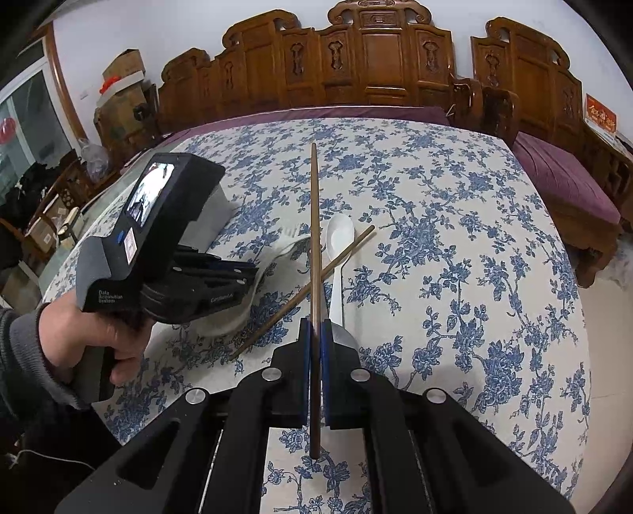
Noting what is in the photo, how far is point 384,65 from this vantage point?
33.71 inches

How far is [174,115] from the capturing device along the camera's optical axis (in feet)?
4.703

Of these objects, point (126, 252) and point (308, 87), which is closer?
point (126, 252)

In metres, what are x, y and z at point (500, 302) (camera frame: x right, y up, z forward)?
(0.190, -0.037, 0.195)

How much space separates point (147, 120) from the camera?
1.315 metres

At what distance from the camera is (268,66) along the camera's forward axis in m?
1.039

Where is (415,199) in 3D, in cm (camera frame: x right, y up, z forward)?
(14.1, 9.4, 31.2)

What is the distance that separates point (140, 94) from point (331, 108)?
5.599ft

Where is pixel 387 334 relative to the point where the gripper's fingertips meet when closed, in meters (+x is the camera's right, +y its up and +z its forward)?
(0.063, -0.023, 0.074)

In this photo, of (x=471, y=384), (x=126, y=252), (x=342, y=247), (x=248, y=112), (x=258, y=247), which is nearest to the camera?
(x=126, y=252)

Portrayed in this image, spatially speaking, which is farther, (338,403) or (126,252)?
(126,252)

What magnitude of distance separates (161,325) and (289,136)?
504 millimetres

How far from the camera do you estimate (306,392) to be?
0.248 feet

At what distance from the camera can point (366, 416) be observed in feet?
0.216

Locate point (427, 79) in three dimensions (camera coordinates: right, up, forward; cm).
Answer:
(53.8, 90.3, 81.8)

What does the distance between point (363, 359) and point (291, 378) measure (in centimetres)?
12.9

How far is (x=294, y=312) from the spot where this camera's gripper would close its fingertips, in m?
0.106

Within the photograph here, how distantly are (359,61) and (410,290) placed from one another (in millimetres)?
1250

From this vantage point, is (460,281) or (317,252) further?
(460,281)

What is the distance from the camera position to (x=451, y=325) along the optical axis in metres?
0.195

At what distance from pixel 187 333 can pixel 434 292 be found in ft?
0.865

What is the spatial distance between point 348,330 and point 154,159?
22.3cm

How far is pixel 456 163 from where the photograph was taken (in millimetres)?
366

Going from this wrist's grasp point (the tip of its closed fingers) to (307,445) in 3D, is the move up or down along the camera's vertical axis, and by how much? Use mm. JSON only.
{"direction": "down", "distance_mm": 103}

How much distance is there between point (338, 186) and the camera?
35.6 cm

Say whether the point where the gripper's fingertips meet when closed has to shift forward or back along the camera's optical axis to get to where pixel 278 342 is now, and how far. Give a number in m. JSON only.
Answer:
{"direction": "forward", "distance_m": 0.086}

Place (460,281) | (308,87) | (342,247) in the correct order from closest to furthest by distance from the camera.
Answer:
(460,281) < (342,247) < (308,87)
